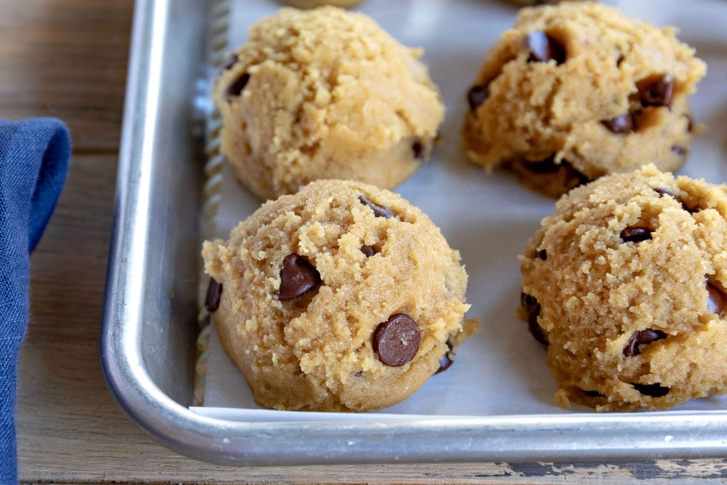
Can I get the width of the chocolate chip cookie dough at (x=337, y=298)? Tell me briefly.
Best guess: 50 mm.
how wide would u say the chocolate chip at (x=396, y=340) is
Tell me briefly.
10 mm wide.
